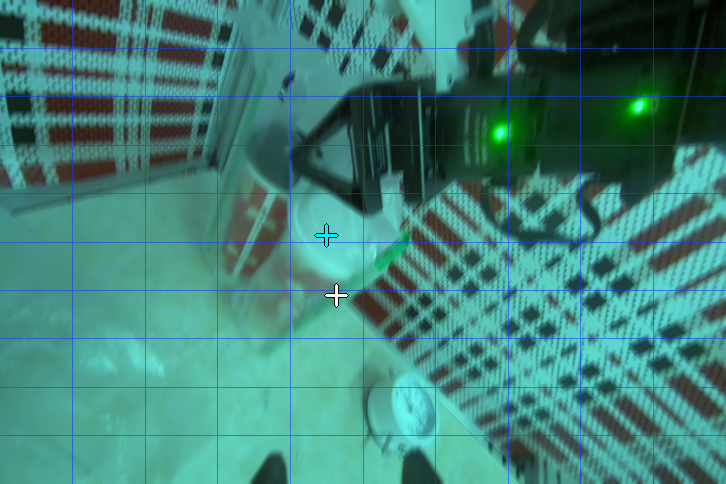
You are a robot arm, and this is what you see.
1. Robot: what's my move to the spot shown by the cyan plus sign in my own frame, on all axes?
0.014 meters to the left / 0.002 meters up / 0.194 meters forward
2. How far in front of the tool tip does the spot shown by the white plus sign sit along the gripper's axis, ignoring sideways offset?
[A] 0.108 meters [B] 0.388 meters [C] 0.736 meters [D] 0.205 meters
[D]
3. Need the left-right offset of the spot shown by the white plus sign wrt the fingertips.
0.006 meters to the left
